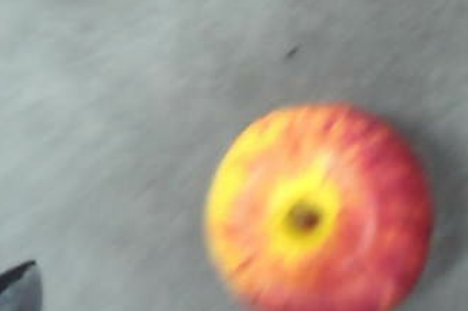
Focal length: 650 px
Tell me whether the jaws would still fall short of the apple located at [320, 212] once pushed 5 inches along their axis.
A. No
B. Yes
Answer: A
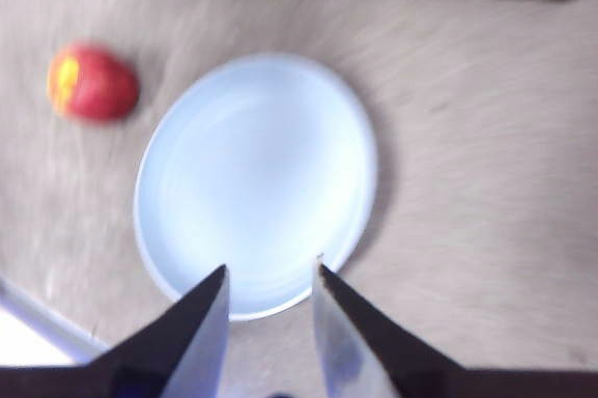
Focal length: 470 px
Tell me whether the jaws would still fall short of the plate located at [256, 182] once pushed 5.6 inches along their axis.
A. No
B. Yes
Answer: B
